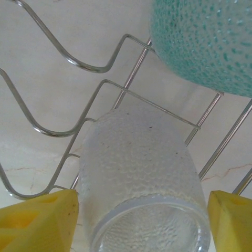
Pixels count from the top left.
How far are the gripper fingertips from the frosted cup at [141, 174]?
About 18 mm
